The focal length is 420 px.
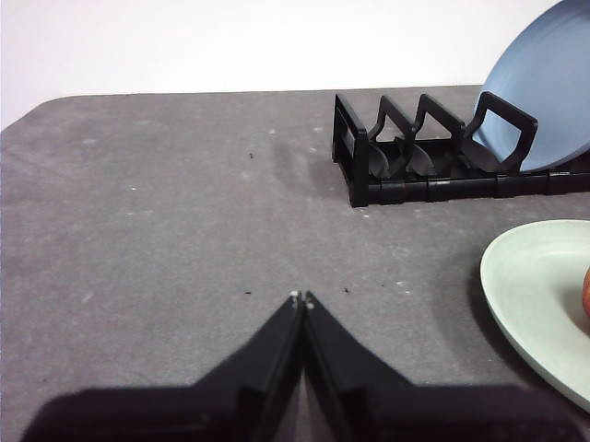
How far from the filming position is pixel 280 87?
0.76 metres

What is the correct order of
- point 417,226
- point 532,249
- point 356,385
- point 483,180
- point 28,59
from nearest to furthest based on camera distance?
point 356,385
point 532,249
point 417,226
point 483,180
point 28,59

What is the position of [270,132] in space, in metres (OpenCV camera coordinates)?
(-0.043, -0.124, 0.578)

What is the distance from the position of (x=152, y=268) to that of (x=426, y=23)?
0.64m

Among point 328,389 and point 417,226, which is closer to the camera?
point 328,389

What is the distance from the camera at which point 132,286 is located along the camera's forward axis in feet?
1.03

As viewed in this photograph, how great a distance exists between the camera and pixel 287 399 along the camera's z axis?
0.325 feet

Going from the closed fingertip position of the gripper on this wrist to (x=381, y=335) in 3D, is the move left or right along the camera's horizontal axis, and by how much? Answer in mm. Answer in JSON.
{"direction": "right", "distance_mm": 52}

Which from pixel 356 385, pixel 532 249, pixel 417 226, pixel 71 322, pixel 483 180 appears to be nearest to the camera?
pixel 356 385

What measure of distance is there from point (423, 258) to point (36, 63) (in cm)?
71.0

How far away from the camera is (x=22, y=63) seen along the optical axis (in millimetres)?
694

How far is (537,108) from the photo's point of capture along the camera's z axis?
455mm

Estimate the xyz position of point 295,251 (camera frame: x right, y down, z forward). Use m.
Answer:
(-0.005, 0.025, 0.348)

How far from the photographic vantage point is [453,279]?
320 millimetres

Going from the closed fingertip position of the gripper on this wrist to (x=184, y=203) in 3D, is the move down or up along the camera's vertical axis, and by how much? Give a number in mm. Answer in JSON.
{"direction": "up", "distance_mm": 45}

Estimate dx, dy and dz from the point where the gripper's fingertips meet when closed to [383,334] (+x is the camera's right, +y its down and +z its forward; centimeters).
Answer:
(5.3, 4.8, 14.2)

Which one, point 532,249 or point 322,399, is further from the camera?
point 532,249

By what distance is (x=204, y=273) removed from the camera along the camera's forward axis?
0.33m

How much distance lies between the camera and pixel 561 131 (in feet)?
1.37

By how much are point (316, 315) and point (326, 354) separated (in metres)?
0.02

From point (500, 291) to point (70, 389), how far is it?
0.28 metres

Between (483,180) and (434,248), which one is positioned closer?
(434,248)

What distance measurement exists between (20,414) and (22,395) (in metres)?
0.01

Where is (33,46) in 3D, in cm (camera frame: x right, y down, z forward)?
(-43.7, -28.6, 68.3)

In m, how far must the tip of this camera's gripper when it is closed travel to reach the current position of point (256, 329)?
0.15

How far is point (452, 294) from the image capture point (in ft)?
1.00

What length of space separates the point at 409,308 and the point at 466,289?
49 mm
